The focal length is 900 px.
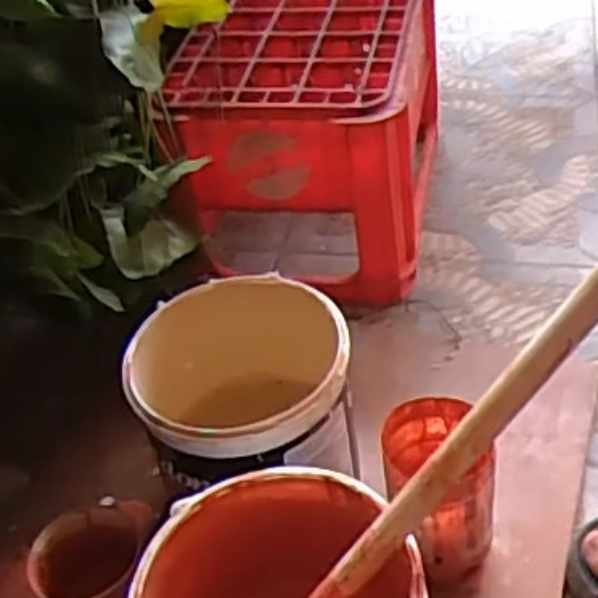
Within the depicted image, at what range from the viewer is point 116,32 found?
0.783 meters

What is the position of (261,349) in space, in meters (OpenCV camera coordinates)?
(-0.034, 0.047, 0.848)

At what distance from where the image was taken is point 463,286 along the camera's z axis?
3.399ft

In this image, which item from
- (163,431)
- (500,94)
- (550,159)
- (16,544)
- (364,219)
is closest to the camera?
(163,431)

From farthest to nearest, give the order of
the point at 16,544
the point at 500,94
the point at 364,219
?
the point at 500,94 > the point at 364,219 > the point at 16,544

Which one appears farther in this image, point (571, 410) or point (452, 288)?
point (452, 288)

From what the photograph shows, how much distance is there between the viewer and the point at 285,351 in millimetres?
858

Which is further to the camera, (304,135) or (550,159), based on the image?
(550,159)

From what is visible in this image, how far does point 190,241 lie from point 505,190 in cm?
46.6

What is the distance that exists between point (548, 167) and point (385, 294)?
338 mm

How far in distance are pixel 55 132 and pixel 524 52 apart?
0.909 meters

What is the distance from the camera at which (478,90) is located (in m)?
1.357

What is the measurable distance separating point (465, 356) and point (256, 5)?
48.9 centimetres

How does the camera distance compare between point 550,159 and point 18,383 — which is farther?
point 550,159

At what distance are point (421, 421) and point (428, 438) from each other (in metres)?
0.016

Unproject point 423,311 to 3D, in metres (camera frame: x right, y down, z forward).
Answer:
(0.139, 0.013, 1.005)

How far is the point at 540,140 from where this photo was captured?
1.229 m

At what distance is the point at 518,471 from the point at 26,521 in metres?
0.449

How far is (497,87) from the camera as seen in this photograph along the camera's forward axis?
4.472 ft

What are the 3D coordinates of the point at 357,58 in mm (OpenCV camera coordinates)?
(62, -257, 950)

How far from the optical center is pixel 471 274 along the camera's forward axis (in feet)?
3.441

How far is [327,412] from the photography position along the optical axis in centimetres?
69.6

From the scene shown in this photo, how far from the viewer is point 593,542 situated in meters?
0.733
